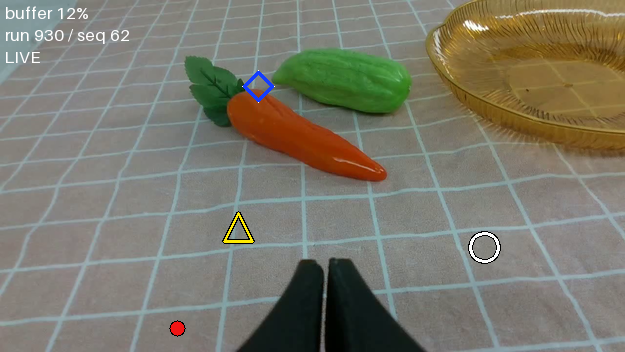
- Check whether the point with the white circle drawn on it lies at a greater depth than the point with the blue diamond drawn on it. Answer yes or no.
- no
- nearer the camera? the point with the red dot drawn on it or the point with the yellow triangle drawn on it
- It looks like the point with the red dot drawn on it is nearer.
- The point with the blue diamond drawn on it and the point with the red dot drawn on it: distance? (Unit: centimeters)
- Estimated: 26.1 cm.
